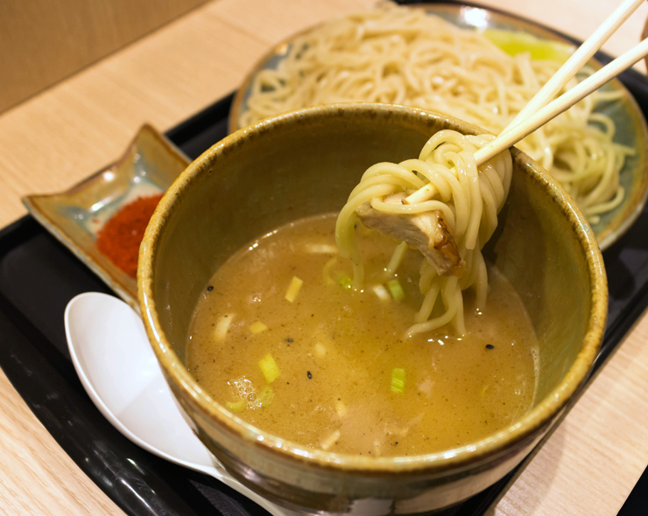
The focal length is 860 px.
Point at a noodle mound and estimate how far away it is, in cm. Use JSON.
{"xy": [456, 205], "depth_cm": 28.4}
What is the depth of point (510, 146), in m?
0.28
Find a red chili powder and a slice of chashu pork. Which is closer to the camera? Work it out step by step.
Red chili powder: at (127, 233), depth ≈ 36.5 cm
Slice of chashu pork: at (418, 234), depth ≈ 28.1 cm
Depths: 28.1 < 36.5
Answer: slice of chashu pork
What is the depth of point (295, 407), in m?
0.28
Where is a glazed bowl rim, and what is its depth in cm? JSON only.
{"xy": [344, 459], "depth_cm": 22.5}
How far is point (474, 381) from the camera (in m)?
0.29
